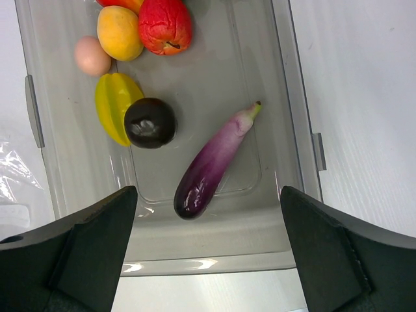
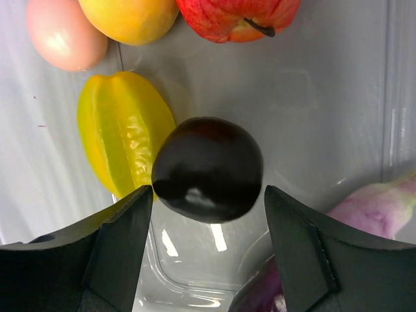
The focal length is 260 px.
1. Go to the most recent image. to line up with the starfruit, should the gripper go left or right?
left
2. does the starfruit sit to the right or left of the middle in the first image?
left
